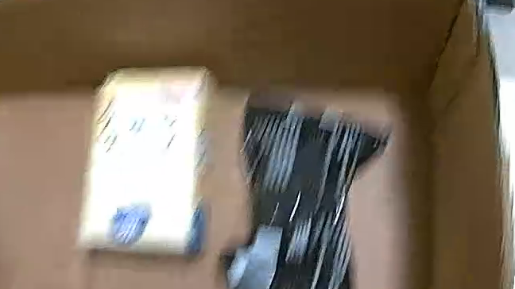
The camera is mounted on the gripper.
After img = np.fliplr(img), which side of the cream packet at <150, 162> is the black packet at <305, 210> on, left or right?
Left.
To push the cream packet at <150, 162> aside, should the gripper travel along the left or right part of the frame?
Left.
